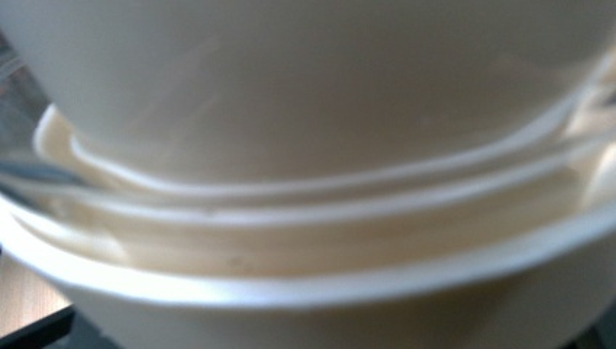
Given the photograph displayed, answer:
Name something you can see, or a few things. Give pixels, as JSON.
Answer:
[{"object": "lowest paper cup", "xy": [305, 306]}]

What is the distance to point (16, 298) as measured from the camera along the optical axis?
26.1 centimetres
